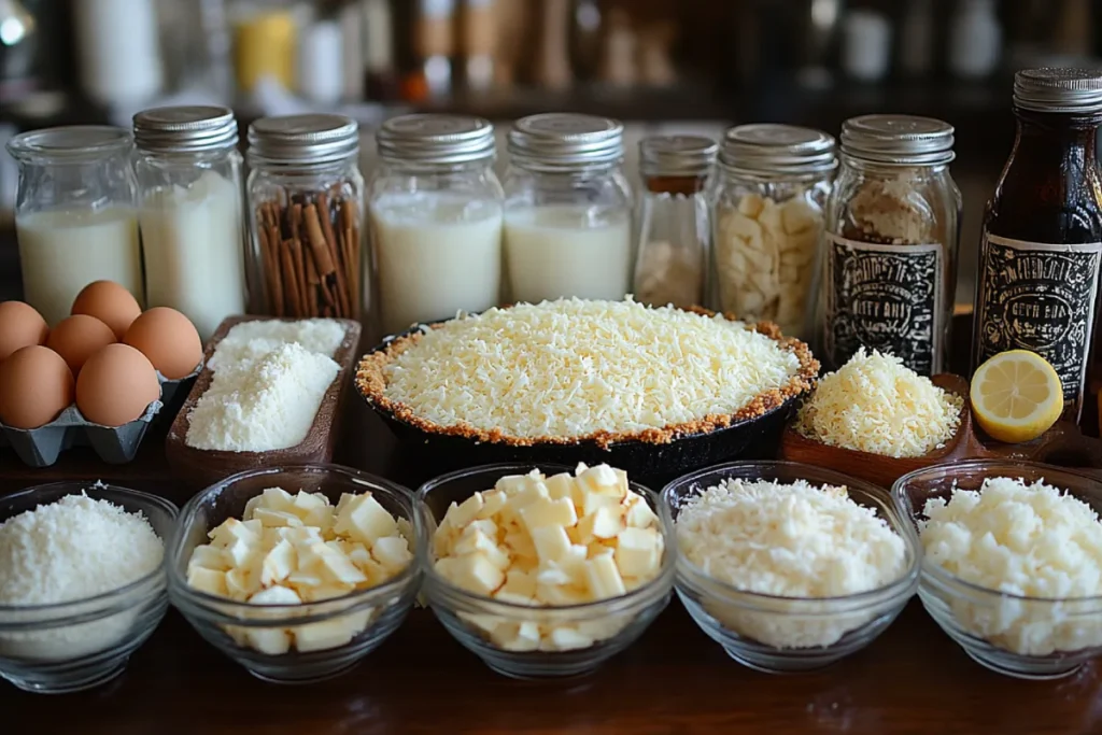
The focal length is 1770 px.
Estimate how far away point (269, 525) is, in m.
0.805
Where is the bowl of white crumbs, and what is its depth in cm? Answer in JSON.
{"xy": [790, 561], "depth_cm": 76.1}
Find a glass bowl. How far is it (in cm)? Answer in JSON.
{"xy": [779, 616], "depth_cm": 75.5}
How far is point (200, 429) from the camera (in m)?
0.876
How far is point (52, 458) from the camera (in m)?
0.901
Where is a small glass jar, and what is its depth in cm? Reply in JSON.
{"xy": [890, 242], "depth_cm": 96.4}
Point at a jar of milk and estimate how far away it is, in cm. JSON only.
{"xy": [191, 213], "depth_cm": 102.0}
